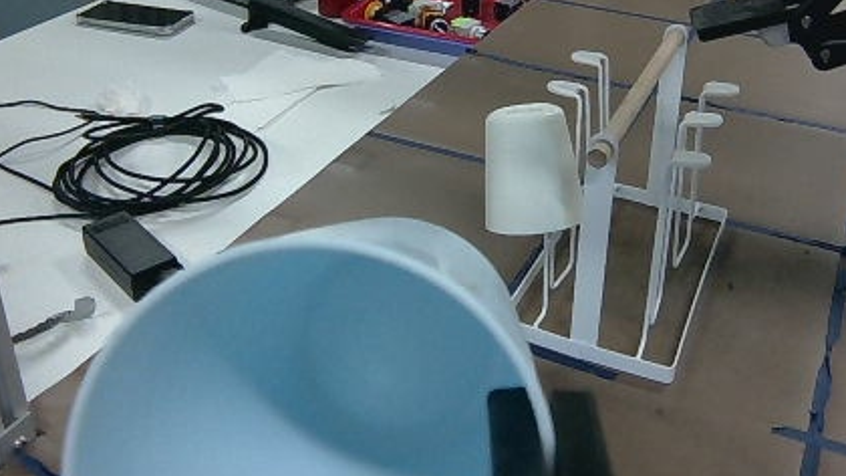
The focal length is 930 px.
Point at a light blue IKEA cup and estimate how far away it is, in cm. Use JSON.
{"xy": [297, 386], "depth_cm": 20.5}
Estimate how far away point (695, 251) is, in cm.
79.9
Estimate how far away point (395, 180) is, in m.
0.884
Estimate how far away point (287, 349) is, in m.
0.202
